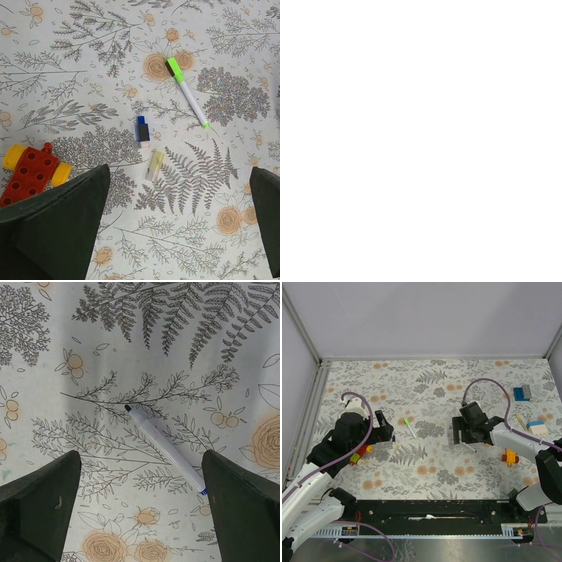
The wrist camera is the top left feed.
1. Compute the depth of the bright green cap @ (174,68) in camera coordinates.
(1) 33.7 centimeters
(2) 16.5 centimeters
1
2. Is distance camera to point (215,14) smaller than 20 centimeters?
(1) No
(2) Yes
1
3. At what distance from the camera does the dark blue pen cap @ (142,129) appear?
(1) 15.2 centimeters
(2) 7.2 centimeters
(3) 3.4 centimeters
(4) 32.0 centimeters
4
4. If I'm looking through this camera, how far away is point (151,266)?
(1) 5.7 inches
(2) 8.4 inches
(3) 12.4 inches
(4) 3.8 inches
3
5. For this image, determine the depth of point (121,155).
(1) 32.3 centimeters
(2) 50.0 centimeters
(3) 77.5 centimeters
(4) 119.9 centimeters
1
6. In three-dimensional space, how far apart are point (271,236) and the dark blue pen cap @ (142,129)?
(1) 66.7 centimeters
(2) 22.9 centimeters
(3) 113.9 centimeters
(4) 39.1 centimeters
2
